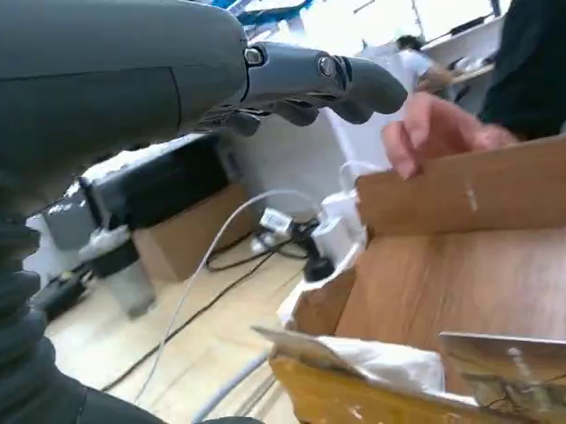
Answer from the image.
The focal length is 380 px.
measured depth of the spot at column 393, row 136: 28.6 centimetres
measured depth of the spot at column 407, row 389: 17.6 centimetres
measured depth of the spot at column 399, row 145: 28.0 centimetres
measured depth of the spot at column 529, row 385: 12.8 centimetres
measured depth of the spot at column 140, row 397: 39.7 centimetres
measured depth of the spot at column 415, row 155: 27.7 centimetres
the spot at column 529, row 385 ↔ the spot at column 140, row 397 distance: 38.0 centimetres
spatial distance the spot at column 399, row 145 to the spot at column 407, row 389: 17.3 centimetres
